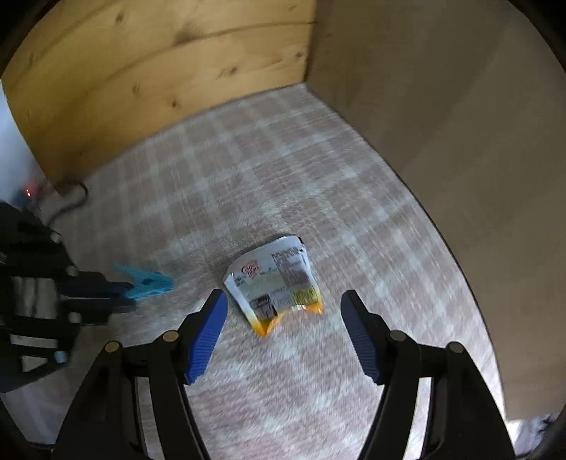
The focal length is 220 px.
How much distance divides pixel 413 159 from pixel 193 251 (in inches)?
7.81

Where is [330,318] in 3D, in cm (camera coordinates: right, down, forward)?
(3.1, 5.5, 13.5)

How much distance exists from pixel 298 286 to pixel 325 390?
0.075 m

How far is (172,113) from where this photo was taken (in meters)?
0.194

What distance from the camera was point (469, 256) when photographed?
0.138 m

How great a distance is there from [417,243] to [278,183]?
0.127 metres

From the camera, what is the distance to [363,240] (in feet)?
0.516

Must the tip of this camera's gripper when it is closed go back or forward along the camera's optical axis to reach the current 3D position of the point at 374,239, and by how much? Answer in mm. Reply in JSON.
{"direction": "forward", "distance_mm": 29}

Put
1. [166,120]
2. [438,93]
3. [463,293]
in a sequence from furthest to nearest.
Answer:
[166,120], [463,293], [438,93]

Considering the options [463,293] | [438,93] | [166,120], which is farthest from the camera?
[166,120]

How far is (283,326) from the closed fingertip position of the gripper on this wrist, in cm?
2.3

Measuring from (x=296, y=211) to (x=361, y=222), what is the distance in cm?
5.2

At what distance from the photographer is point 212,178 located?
6.92 inches

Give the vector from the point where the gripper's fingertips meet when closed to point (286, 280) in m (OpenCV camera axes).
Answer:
(0.000, -0.008, 0.008)

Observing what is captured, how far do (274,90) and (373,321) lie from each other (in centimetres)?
27.1

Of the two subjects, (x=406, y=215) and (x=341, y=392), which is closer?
(x=341, y=392)

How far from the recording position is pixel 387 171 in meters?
0.185

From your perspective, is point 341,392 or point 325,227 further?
point 325,227

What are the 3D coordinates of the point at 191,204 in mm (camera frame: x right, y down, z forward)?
(-76, -26, 166)

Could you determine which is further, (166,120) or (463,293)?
(166,120)

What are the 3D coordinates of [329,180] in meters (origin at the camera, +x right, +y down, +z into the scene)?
(0.038, -0.046, 0.177)

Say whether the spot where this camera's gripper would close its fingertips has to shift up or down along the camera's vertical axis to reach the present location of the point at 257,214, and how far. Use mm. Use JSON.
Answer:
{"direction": "up", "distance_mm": 53}

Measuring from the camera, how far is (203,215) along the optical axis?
162 mm

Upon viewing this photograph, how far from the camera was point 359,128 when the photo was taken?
0.198 meters

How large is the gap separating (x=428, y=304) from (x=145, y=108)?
1.070 feet

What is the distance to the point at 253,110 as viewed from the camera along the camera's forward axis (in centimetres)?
21.4

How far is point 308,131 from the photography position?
201 mm
